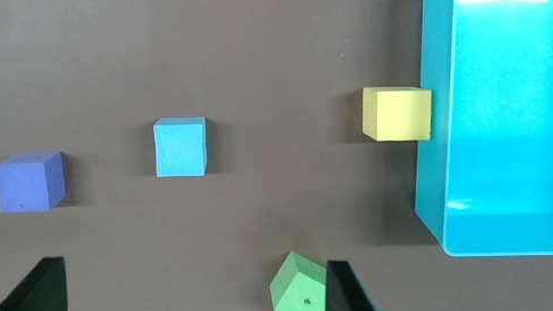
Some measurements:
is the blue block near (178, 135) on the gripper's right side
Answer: no
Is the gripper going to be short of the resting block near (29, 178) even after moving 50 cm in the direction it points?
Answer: no
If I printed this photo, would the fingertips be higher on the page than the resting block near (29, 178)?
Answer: no
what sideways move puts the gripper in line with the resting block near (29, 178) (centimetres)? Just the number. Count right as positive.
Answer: -22.7
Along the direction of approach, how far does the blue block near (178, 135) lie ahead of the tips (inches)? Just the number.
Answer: 14.2
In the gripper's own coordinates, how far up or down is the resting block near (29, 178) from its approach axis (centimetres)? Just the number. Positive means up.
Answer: -6.7
